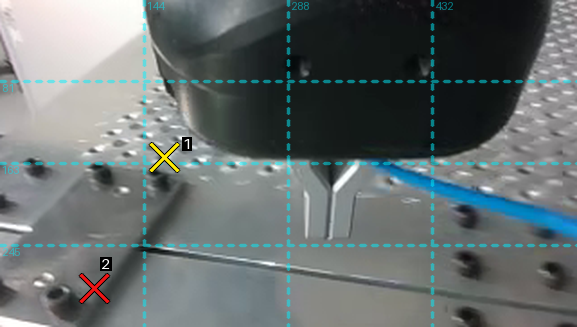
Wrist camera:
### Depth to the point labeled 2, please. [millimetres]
Approx. 201 millimeters.

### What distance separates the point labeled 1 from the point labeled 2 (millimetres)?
Approx. 103 millimeters.

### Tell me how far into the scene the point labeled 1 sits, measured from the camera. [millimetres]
Approx. 291 millimeters.

